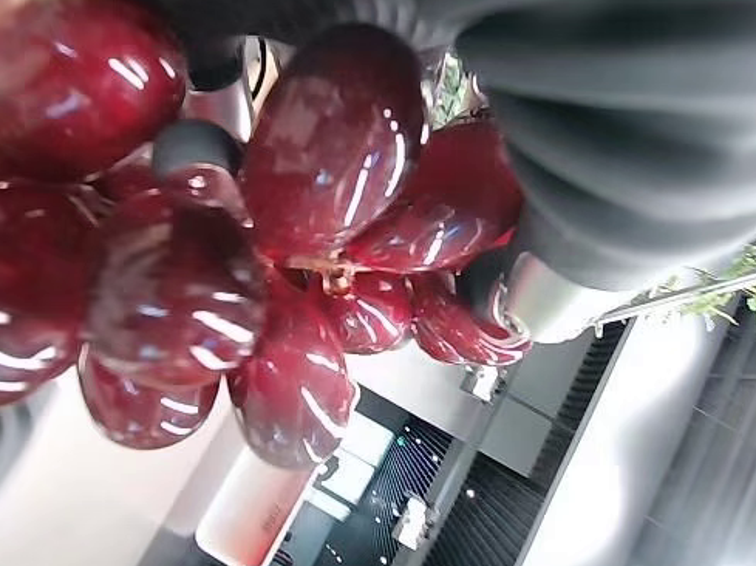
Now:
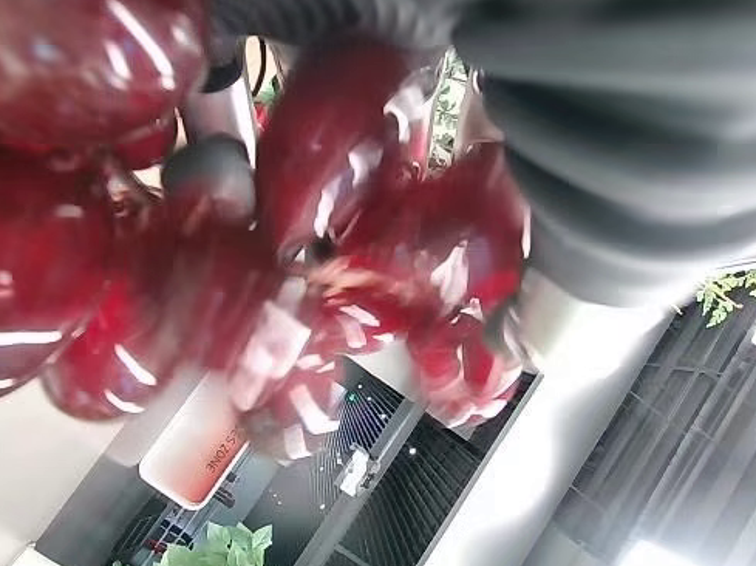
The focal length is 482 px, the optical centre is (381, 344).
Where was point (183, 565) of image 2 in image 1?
out of view
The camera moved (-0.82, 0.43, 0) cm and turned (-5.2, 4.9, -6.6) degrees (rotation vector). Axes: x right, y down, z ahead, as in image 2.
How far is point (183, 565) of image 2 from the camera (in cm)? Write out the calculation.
Match in image 1: out of view, so can't triangulate
Estimated depth ≈ 68.1 cm
